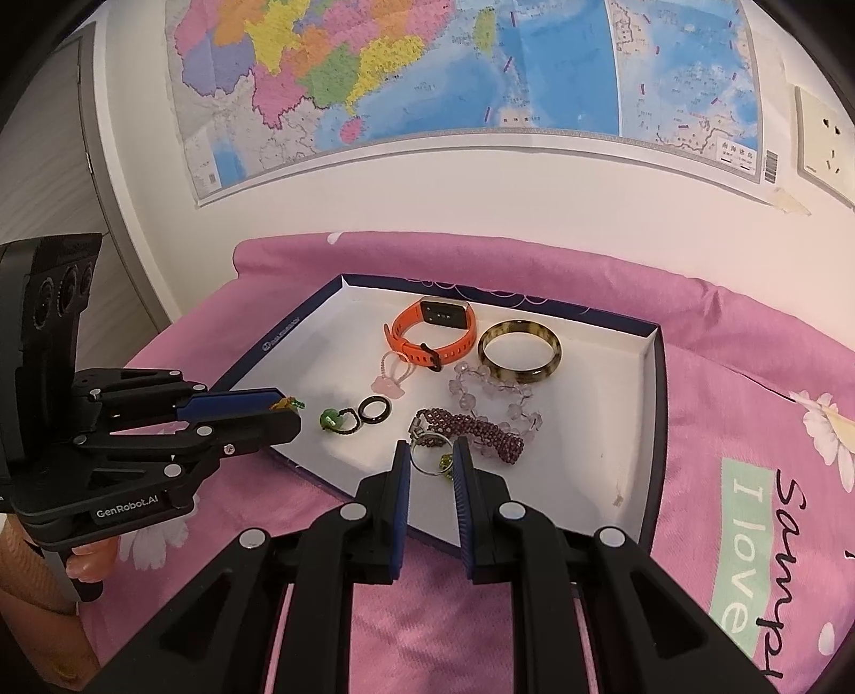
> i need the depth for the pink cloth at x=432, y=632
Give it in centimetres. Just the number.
11.6
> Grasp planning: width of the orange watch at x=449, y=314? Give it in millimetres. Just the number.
65
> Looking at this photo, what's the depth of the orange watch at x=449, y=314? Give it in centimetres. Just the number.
26.2
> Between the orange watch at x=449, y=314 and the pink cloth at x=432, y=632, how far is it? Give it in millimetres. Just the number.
221
